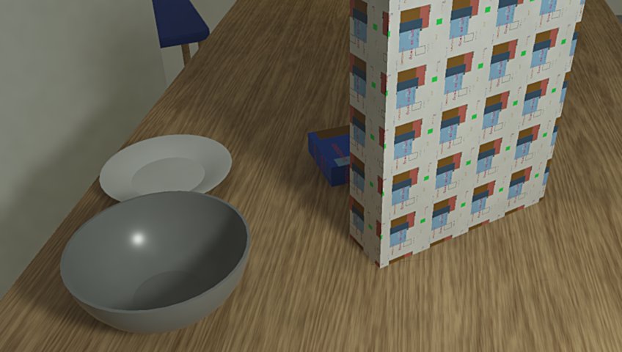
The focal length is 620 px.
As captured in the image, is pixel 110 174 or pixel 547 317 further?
pixel 110 174

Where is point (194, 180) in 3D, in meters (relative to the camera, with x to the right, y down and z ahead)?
(-0.140, 0.006, 0.755)

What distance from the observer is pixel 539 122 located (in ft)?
2.071

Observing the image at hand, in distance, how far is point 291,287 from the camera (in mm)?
602

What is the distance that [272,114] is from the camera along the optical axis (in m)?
0.898

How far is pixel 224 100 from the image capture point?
94.1 centimetres

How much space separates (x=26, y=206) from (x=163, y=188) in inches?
19.68

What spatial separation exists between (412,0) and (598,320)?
0.326 meters

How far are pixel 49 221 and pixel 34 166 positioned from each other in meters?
0.120

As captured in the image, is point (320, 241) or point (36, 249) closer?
point (320, 241)

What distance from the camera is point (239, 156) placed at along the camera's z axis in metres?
0.805

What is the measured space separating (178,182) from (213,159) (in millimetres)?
55

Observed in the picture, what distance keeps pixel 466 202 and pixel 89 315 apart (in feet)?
1.258

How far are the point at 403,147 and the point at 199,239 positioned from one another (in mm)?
228

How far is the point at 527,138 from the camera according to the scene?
63.4 centimetres

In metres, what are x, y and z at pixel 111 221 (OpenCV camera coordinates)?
(-0.195, 0.045, 0.612)

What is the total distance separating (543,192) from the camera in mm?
696

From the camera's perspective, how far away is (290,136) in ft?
2.764

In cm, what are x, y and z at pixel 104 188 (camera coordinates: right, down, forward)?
(-23.9, 1.4, 72.3)

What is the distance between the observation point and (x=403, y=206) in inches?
23.29

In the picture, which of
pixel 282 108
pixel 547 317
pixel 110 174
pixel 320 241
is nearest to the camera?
pixel 547 317

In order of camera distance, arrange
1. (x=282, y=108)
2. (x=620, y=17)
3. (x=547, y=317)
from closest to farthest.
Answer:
(x=547, y=317), (x=282, y=108), (x=620, y=17)

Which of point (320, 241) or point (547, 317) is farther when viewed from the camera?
point (320, 241)
